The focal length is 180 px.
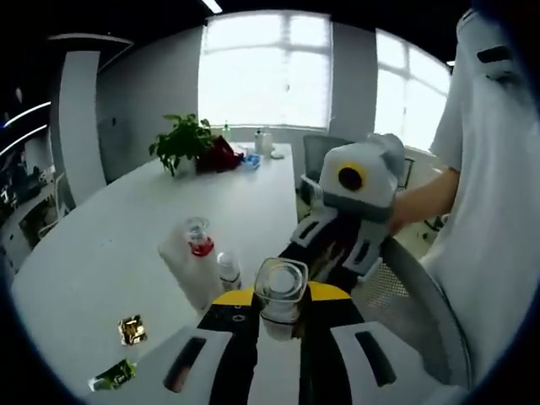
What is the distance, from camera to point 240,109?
2.114 m

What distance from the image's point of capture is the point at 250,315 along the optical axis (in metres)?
0.072

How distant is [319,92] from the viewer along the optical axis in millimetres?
1957

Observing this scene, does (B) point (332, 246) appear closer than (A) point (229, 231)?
Yes

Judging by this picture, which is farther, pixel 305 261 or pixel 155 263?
pixel 155 263

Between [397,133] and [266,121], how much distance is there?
6.407 feet

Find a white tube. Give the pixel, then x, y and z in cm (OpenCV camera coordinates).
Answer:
(187, 270), at (-12.1, 9.6, 21.8)

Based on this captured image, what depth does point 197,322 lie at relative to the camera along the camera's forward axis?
0.825 ft

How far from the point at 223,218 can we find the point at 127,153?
3052 millimetres

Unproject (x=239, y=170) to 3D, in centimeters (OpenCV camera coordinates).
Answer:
(-19.5, -17.7, 98.8)

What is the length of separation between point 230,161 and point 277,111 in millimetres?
1506

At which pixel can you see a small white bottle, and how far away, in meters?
(227,270), 0.252 meters

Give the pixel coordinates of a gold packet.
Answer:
(132, 329)

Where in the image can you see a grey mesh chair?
(413, 295)

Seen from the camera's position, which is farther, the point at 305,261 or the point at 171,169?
the point at 171,169

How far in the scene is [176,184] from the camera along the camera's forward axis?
80.2cm

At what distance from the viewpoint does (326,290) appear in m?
0.090

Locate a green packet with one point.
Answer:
[114,376]

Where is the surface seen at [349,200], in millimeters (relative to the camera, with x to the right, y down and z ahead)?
(73, -2, 160)

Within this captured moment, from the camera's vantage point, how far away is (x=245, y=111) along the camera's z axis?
83.91 inches

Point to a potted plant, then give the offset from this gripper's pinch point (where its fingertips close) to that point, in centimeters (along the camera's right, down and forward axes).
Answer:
(181, 138), offset (-46.5, -37.3, 65.9)

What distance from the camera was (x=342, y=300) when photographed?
7.6cm

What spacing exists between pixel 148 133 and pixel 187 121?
2074 mm
